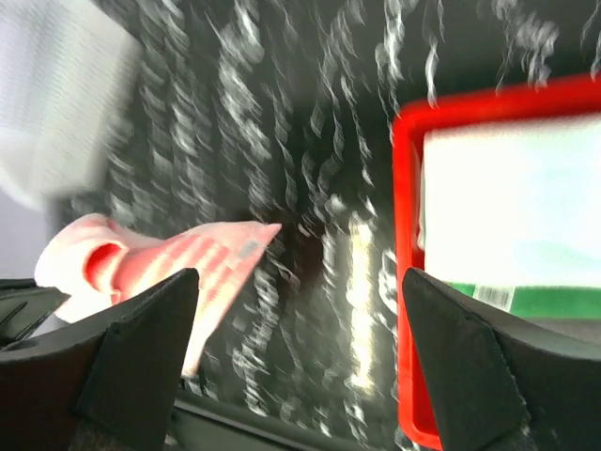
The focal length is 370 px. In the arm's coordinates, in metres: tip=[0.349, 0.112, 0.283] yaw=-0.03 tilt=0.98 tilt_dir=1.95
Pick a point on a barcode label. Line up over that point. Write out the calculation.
Barcode label: at (498, 296)
Going straight down, the gripper lands at: (416, 250)
Offset right in the picture ≈ 0.059 m
Offset up in the picture ≈ -0.040 m
Picture right, in the arm's axes = (cos(yaw), sin(yaw)) = (cos(-0.03), sin(-0.03)) = (1.000, -0.030)
Picture up, in the arm's axes = (-sin(yaw), cos(yaw)) = (0.030, 1.000)
Move = offset right × picture right + offset up × picture up = 0.059 × (1.000, -0.030) + (-0.040) × (0.030, 1.000) = (0.058, -0.042) m
Goal = tip + move = (0.349, 0.112) + (0.058, -0.042) = (0.407, 0.070) m
Distance to move = √(0.058² + (-0.042)²) = 0.072 m
Lined up before moving (within 0.02 m)? 0.072 ≥ 0.02, so no
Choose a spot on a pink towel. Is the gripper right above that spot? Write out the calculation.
Pink towel: at (99, 262)
Going straight down, the gripper lands at: (416, 250)
Offset right in the picture ≈ -0.241 m
Offset up in the picture ≈ -0.008 m
Picture right, in the arm's axes = (cos(yaw), sin(yaw)) = (cos(-0.03), sin(-0.03)) = (1.000, -0.030)
Picture up, in the arm's axes = (-sin(yaw), cos(yaw)) = (0.030, 1.000)
Move = offset right × picture right + offset up × picture up = -0.241 × (1.000, -0.030) + (-0.008) × (0.030, 1.000) = (-0.241, -0.001) m
Goal = tip + move = (0.349, 0.112) + (-0.241, -0.001) = (0.108, 0.111) m
Distance to move = √((-0.241)² + (-0.001)²) = 0.241 m
Lined up (within 0.02 m)? 0.241 ≥ 0.02, so no
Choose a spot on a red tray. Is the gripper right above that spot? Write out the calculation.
Red tray: at (573, 96)
Going straight down, the gripper lands at: (416, 250)
Offset right in the picture ≈ 0.109 m
Offset up in the picture ≈ 0.107 m
Picture right, in the arm's axes = (cos(yaw), sin(yaw)) = (cos(-0.03), sin(-0.03)) = (1.000, -0.030)
Picture up, in the arm's axes = (-sin(yaw), cos(yaw)) = (0.030, 1.000)
Move = offset right × picture right + offset up × picture up = 0.109 × (1.000, -0.030) + 0.107 × (0.030, 1.000) = (0.112, 0.104) m
Goal = tip + move = (0.349, 0.112) + (0.112, 0.104) = (0.461, 0.216) m
Distance to move = √(0.112² + 0.104²) = 0.153 m
Lined up (within 0.02 m)? 0.153 ≥ 0.02, so no
